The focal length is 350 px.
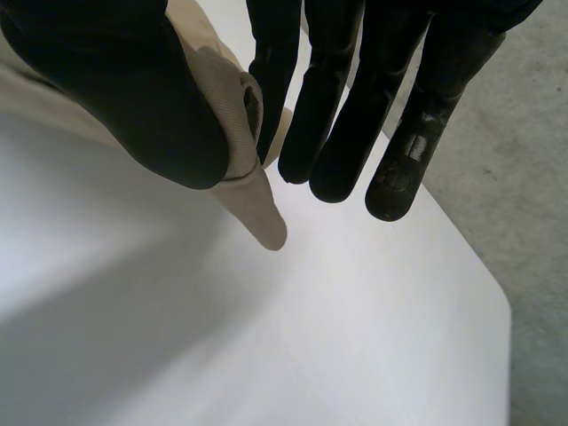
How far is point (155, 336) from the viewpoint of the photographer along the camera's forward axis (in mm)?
221

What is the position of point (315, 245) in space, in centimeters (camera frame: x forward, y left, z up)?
(37.3, -3.7, -3.7)

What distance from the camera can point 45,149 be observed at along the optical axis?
239 mm

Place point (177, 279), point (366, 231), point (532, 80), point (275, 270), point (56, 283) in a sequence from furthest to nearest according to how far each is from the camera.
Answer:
point (532, 80), point (366, 231), point (275, 270), point (177, 279), point (56, 283)

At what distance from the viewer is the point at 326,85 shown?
139mm

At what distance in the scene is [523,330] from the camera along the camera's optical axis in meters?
0.70

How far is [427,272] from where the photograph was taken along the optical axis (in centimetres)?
50.7

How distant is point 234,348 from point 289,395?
0.183 feet

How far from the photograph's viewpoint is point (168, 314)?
0.23 meters

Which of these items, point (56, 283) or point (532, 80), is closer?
point (56, 283)

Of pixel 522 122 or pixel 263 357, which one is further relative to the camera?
pixel 522 122

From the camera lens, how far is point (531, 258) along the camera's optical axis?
654 mm

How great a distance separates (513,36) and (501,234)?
34.9cm

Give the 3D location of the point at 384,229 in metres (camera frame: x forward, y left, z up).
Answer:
(0.494, -0.146, -0.027)

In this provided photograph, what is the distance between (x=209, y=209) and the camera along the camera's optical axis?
1.001 feet

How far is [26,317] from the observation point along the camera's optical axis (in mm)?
185

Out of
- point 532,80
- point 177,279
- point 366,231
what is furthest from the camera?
point 532,80

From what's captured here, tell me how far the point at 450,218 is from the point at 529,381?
1.266ft

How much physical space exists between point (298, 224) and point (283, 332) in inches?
4.82

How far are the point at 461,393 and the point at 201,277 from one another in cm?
35.0

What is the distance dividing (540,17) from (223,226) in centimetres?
60.3

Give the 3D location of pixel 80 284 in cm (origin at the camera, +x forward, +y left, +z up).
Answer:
(20.9, 12.1, -4.5)
